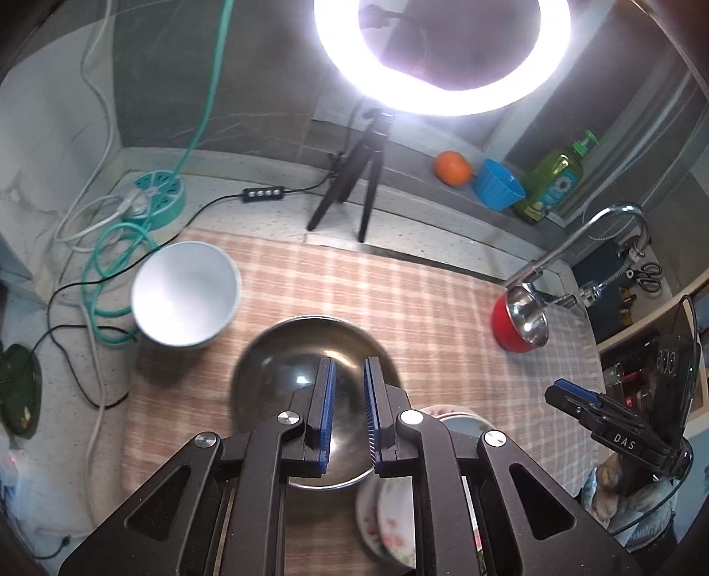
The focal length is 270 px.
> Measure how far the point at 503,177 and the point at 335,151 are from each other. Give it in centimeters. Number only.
37.6
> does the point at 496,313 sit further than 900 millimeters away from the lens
Nope.
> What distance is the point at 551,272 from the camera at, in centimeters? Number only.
64.8
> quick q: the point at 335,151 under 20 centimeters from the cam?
Nope.
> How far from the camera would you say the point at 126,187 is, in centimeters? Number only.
28.4
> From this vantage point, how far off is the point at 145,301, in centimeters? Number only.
20.6
